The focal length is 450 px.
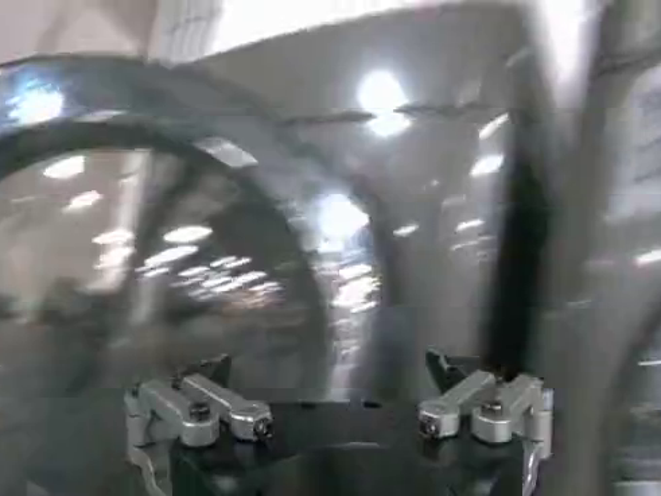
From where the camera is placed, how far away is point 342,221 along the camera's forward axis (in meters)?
0.174

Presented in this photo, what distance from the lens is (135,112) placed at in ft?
0.577

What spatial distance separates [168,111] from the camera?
0.175 meters

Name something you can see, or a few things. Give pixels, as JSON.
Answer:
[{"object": "blurred chrome-ringed round door", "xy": [117, 241]}]

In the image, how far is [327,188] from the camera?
17.4 centimetres
